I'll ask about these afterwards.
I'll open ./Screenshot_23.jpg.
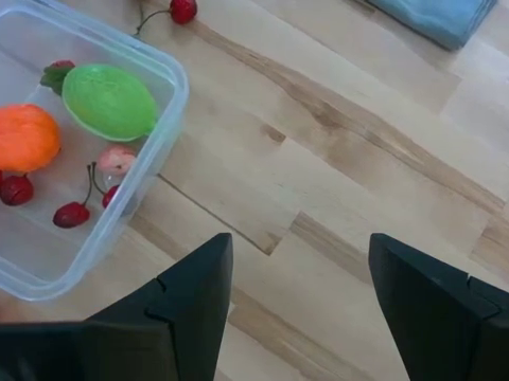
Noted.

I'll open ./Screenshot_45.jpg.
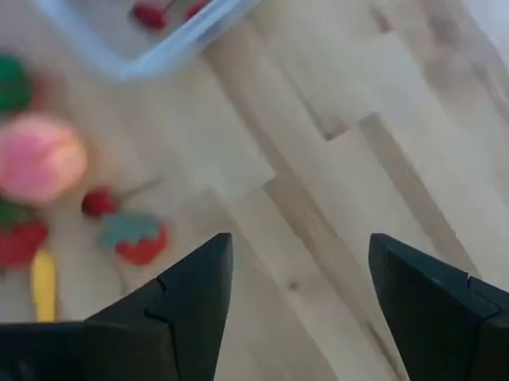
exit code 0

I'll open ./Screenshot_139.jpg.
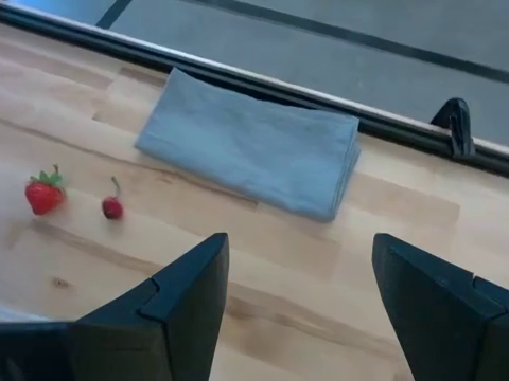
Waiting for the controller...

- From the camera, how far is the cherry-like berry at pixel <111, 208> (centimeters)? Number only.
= 36.8
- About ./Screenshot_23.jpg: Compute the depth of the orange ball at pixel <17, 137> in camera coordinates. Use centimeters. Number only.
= 25.1
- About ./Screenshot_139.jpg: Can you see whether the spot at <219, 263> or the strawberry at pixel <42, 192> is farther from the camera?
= strawberry at pixel <42, 192>
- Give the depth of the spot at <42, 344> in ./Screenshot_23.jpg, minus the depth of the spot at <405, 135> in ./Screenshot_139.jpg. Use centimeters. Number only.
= -36.1
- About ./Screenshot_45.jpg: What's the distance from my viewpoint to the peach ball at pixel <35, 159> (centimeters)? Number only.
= 21.0
